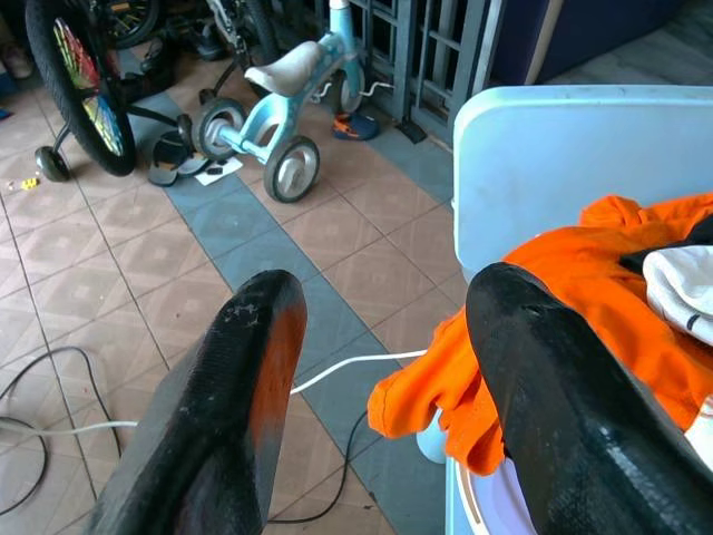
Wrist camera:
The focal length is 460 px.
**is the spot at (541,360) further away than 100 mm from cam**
No.

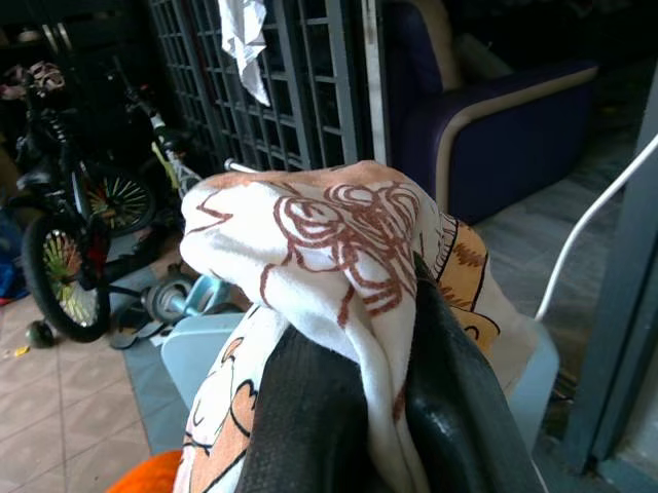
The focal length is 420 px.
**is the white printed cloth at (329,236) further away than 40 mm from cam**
Yes.

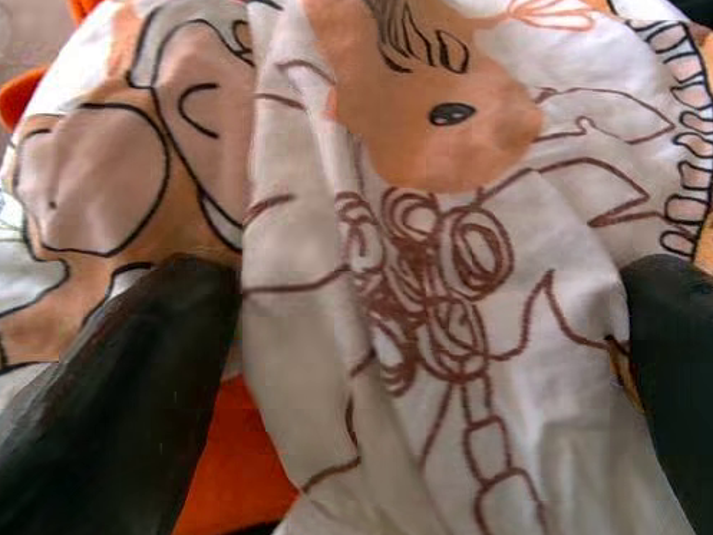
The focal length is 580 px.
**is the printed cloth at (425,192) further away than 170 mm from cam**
No.

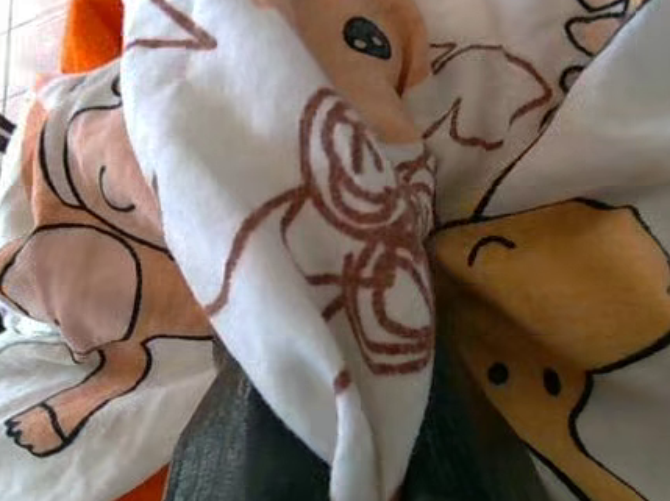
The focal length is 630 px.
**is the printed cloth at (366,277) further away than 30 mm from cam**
Yes.

